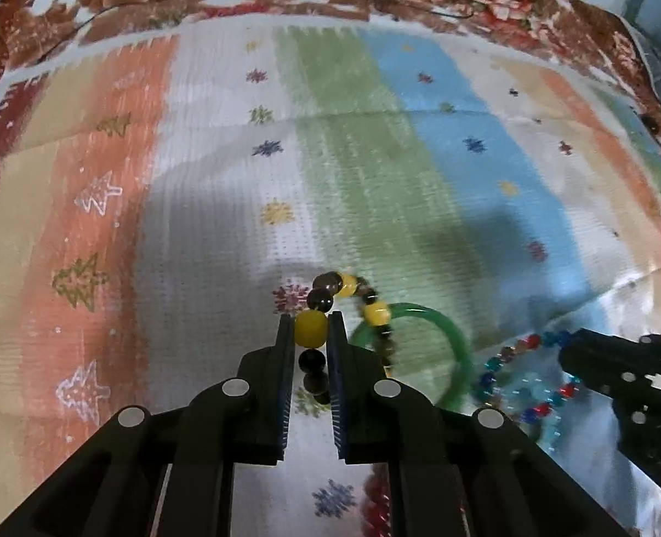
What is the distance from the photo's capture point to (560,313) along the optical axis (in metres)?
0.21

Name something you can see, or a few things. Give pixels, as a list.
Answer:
- bangle (460,348)

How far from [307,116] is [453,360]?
221mm

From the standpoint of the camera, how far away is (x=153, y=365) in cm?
16.1

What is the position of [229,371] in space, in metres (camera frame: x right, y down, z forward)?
(-0.053, 0.056, 0.168)

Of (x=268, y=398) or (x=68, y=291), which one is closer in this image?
(x=268, y=398)

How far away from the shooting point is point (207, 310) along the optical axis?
180mm

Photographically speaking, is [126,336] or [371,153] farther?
[371,153]

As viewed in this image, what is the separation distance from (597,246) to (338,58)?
0.33m

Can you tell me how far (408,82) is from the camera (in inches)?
12.47

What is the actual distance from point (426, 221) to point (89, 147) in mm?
280

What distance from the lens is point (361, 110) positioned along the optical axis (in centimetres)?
27.9

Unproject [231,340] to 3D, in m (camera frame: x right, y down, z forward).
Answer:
(-0.054, 0.040, 0.176)

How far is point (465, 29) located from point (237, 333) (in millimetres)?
591

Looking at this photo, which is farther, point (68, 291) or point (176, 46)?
point (176, 46)

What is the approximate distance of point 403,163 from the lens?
10.00 inches

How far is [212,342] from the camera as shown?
173 millimetres

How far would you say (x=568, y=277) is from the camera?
0.749ft
